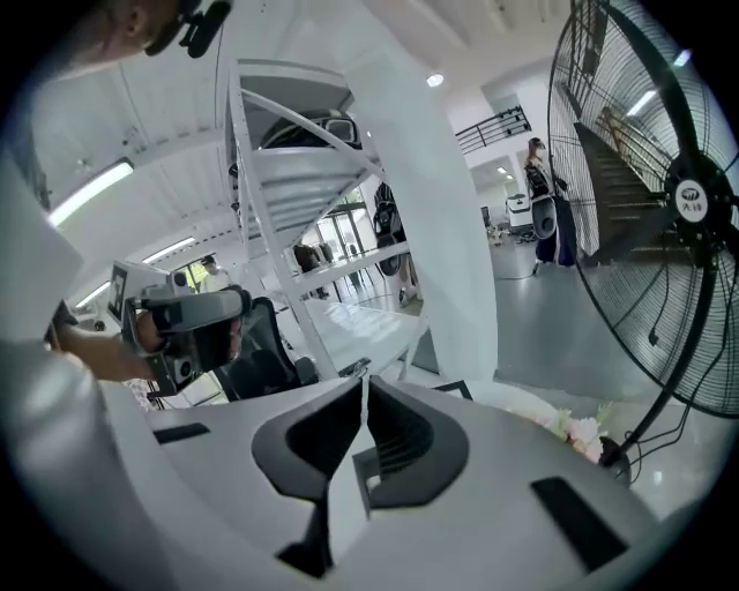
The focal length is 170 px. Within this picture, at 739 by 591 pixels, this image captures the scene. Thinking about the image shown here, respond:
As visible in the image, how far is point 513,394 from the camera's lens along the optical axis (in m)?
0.30

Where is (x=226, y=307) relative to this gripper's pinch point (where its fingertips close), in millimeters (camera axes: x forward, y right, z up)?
(21, -119, 39)

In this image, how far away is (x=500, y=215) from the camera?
13.553ft

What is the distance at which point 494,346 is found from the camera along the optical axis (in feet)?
2.21

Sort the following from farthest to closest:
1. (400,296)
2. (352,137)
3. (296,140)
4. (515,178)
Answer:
1. (515,178)
2. (400,296)
3. (352,137)
4. (296,140)

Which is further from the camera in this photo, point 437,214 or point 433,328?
point 433,328

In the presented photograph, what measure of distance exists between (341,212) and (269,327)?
452.5cm

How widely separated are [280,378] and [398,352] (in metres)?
0.71

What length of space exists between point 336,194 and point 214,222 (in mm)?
3981

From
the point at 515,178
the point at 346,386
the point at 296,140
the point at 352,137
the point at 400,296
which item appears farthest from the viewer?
the point at 515,178

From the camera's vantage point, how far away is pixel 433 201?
0.50 metres

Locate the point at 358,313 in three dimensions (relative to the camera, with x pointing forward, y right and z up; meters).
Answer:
(1.275, -0.087, -0.163)

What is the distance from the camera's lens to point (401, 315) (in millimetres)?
1036

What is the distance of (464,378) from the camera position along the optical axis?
686 mm

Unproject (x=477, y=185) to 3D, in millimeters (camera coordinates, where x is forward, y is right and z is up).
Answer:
(4290, 3239, 3210)

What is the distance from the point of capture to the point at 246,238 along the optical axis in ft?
3.32

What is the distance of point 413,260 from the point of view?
2.121 ft

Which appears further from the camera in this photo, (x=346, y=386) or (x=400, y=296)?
(x=400, y=296)

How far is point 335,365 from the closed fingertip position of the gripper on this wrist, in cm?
71.6

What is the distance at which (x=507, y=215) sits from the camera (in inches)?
156.73

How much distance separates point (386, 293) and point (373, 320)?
1777 millimetres

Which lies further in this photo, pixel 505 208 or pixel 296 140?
pixel 505 208

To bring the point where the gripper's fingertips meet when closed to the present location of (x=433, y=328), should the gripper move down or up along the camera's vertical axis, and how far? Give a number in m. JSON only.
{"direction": "down", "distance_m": 0.106}

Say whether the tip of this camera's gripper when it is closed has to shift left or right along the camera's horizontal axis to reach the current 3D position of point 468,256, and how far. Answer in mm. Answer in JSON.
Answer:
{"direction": "right", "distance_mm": 329}

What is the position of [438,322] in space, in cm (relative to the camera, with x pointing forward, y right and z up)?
(67.9, 27.8, -12.8)

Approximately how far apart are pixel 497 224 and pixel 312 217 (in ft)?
17.50

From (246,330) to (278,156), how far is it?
0.89 meters
